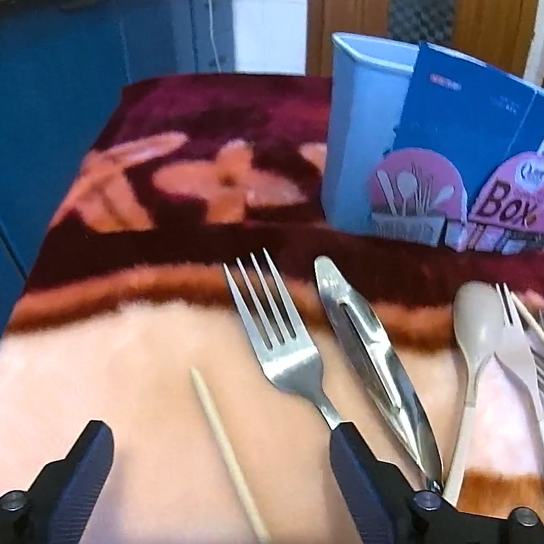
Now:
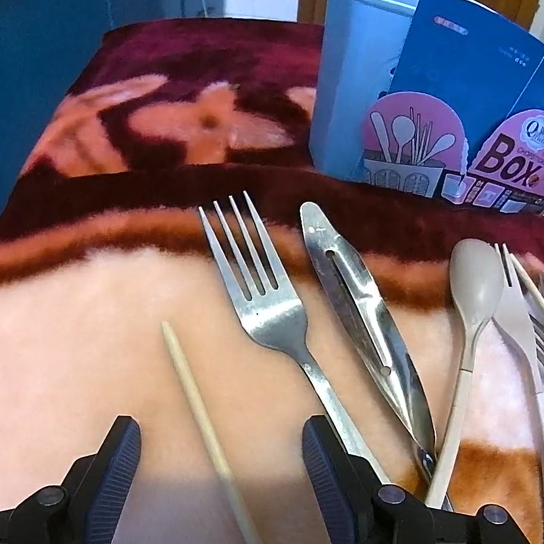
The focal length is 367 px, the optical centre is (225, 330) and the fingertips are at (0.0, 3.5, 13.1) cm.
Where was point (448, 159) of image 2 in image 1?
[449, 208]
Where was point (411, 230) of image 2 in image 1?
[417, 278]
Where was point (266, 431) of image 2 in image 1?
[288, 466]
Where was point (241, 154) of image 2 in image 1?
[259, 211]
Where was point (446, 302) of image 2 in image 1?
[450, 343]
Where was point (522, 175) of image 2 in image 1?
[520, 216]
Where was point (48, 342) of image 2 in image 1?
[83, 385]
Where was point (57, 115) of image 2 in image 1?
[84, 170]
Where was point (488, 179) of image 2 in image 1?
[488, 223]
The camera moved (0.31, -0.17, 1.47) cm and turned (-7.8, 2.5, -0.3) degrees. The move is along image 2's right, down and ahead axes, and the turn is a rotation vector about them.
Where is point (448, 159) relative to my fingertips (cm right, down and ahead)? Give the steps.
In image 1: (449, 208)
Lens distortion: too large to triangulate
Depth by eye ≈ 14.1 cm
Right of the camera ≈ 11.0 cm
Down from the camera ≈ -8.4 cm
From the fingertips = (right, down, depth) - fingertips = (11.0, -8.4, 14.1) - (0.0, 3.5, 13.1) = (11.0, -11.9, 1.0) cm
If I closed now, would that point be between the fingertips? no
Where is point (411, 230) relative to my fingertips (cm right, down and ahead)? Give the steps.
In image 1: (417, 278)
Lens distortion: too large to triangulate
Depth by eye ≈ 15.8 cm
Right of the camera ≈ 9.1 cm
Down from the camera ≈ -4.9 cm
From the fingertips = (right, down, depth) - fingertips = (9.1, -4.9, 15.8) - (0.0, 3.5, 13.1) = (9.1, -8.4, 2.7) cm
If I closed now, would that point be between the fingertips? no
